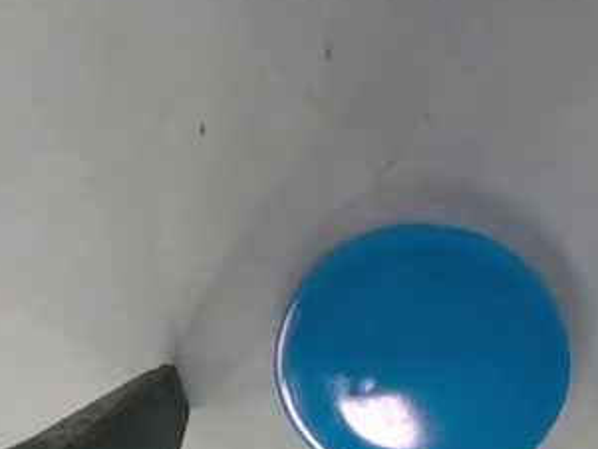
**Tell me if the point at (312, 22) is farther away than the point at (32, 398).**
no

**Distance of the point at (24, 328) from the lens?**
The distance between the lens and the point at (24, 328) is 15.6cm.

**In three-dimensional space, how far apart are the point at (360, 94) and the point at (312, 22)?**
The actual distance between the point at (360, 94) and the point at (312, 22) is close to 1.3cm.

